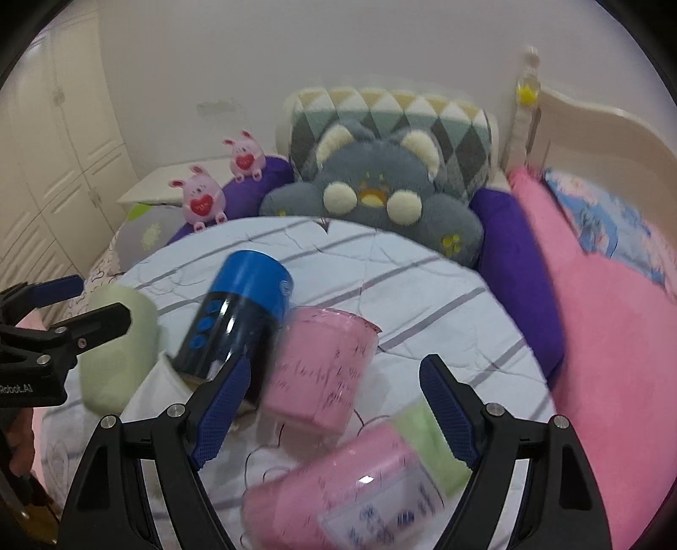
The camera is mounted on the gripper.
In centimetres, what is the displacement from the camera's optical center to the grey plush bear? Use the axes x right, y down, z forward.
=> [14.8, -28.1, 64.7]
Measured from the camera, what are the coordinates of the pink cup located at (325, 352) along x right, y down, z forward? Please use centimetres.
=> [-0.4, 3.4, 14.1]
